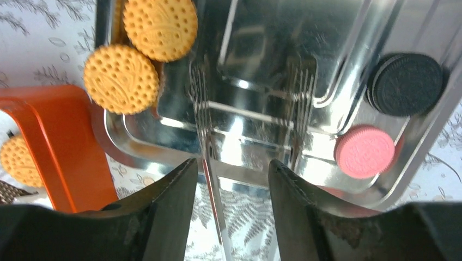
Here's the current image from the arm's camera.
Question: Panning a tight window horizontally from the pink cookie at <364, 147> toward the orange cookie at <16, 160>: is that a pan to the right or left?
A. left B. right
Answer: A

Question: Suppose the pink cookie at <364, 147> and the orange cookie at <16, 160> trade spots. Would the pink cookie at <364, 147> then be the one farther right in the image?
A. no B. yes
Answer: A

